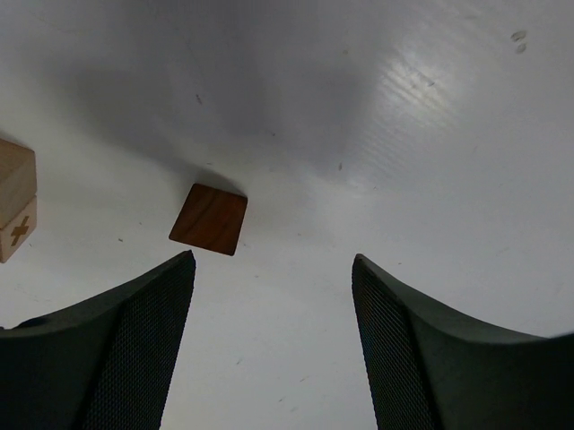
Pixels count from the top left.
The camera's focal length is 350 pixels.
Suppose a tracker confused the two and placed the flat reddish-brown block near x=208, y=219 at the tower's location. In the image, is its error toward the left or right?
left

Between the tower and the flat reddish-brown block near x=208, y=219, which would min() with key set to pixel x return, the tower or the flat reddish-brown block near x=208, y=219?
the tower

